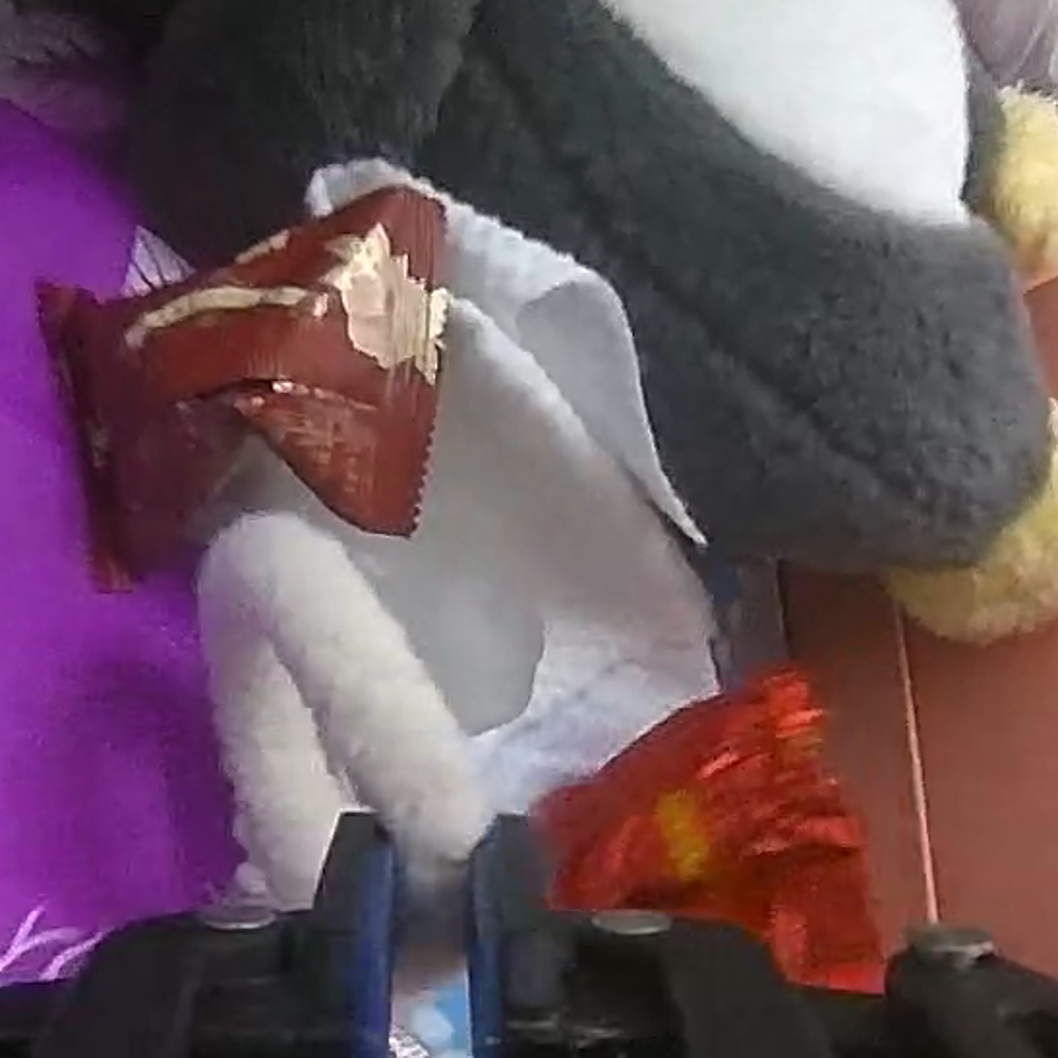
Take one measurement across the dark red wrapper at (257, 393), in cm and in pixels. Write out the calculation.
Real size ~ 5.8 cm
Endpoints: (74, 436), (443, 351)
Size in the image = sqrt((443 - 74)**2 + (436 - 351)**2) = 379 px
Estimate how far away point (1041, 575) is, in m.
0.273
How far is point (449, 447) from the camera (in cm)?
22.4
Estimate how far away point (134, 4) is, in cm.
22.9
